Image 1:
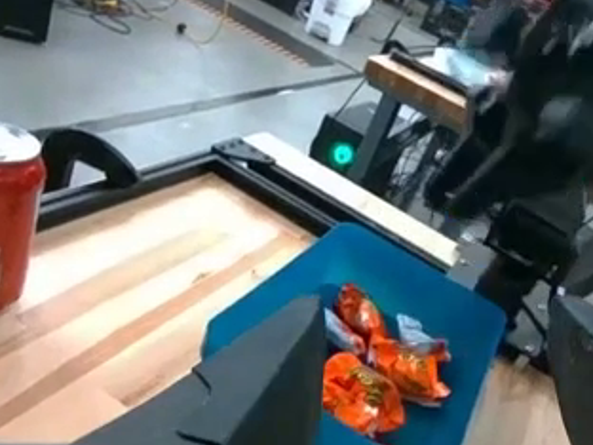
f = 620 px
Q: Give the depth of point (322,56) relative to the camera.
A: Close to 5.15m.
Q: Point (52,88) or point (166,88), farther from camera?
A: I'd go with point (166,88).
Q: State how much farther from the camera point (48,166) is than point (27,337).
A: Around 0.19m deeper.
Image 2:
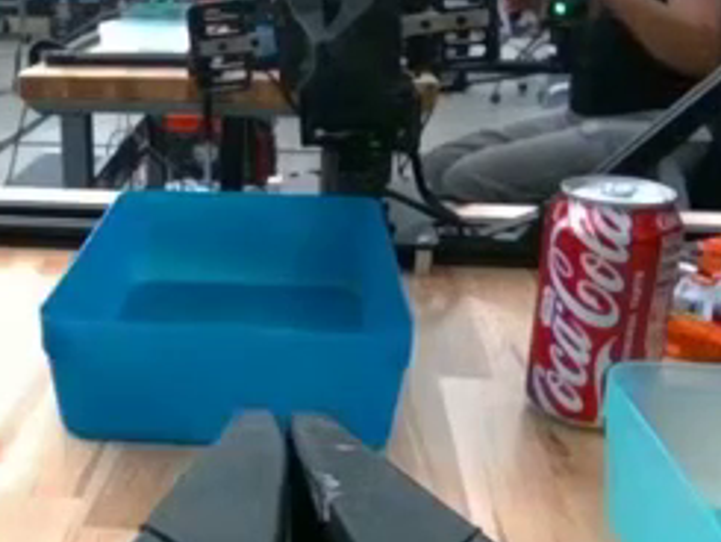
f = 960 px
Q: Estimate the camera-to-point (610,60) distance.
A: 1.99m or so.
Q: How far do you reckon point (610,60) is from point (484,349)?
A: Roughly 1.51m.
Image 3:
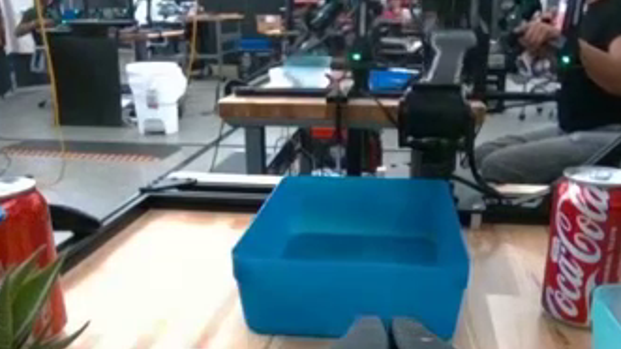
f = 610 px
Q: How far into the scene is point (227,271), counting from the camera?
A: I'd estimate 0.61m.
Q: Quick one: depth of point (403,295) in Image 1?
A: Around 0.61m.
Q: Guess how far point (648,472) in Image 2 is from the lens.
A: Somewhere near 0.39m.
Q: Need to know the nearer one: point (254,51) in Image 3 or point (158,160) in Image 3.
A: Point (158,160) in Image 3, I think.
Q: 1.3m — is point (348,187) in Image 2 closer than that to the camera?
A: Yep.
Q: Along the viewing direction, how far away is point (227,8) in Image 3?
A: About 5.61m from the camera.
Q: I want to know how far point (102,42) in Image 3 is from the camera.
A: Looks like 5.61m.
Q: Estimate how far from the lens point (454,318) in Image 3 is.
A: Close to 0.45m.
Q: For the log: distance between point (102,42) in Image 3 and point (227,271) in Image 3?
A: Around 5.45m, point to point.
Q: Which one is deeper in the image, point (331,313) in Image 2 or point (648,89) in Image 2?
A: Point (648,89) in Image 2.
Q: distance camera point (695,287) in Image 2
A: 0.69m.
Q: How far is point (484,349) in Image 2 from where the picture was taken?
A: Roughly 0.62m from the viewpoint.
